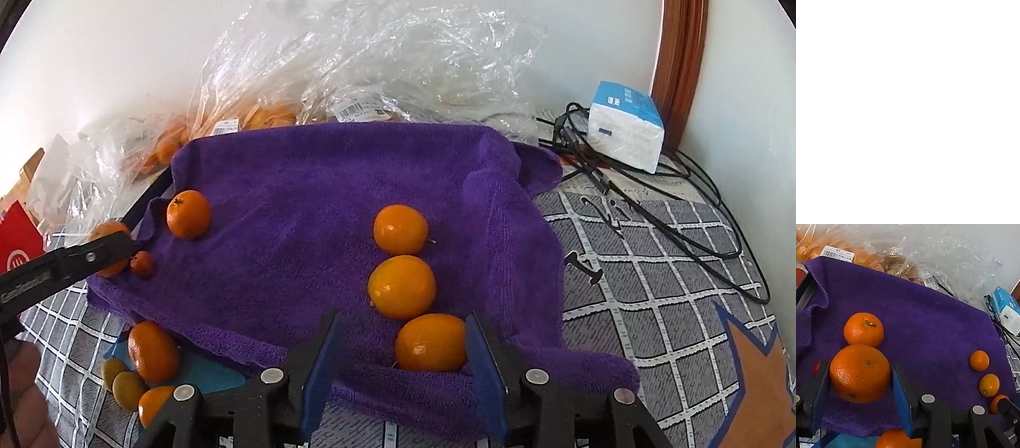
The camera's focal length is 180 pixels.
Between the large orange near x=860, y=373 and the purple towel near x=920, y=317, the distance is 19.1 centimetres.
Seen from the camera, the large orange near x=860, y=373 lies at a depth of 9.7 centimetres.
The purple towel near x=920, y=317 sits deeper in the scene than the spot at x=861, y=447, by 14.6 centimetres.
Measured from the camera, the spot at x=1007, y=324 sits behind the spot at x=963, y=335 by 13.5 centimetres.
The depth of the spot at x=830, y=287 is 21.5 centimetres.
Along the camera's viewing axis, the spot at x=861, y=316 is 17.2 centimetres out.
